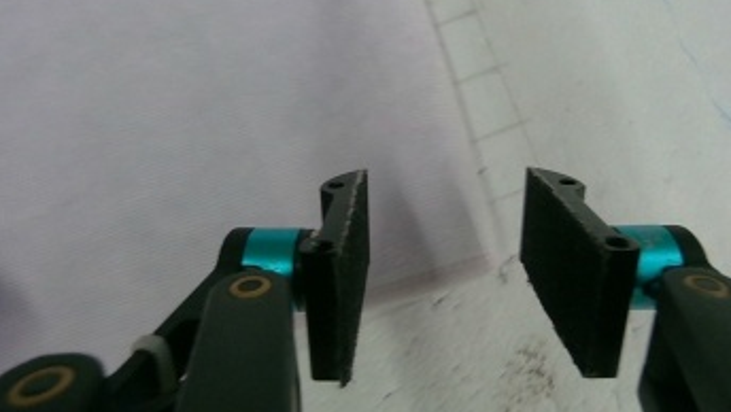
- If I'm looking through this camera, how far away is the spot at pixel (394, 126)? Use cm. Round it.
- Approximately 15 centimetres.
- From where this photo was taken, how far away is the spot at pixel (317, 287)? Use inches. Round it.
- Approximately 3 inches.
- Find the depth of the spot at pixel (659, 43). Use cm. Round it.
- Approximately 14 centimetres.
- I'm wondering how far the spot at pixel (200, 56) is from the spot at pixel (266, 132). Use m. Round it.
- Approximately 0.03 metres.
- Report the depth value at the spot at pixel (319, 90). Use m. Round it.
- Approximately 0.15 metres.
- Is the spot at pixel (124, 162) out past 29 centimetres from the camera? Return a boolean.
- False
